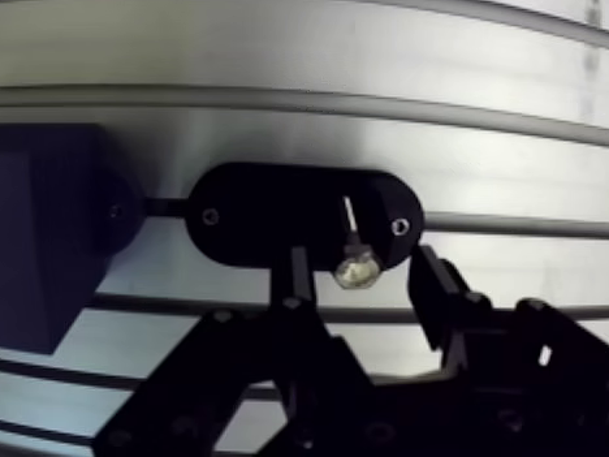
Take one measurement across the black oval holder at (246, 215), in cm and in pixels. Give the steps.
True span ≈ 10.5 cm
Opposite edges: (183, 210), (423, 225)
Span in the image = √((423 - 183)² + (225 - 210)²) = 240 px
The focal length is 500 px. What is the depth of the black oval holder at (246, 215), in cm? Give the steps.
Depth = focal length · true span / span in the image = 500 · 10.5 / 240 = 21.9 cm
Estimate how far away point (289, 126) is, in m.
0.211
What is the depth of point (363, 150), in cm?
21.5
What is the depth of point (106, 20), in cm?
19.5
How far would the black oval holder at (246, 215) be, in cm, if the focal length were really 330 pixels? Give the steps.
Depth = focal length · true span / span in the image = 330 · 10.5 / 240 = 14.4 cm
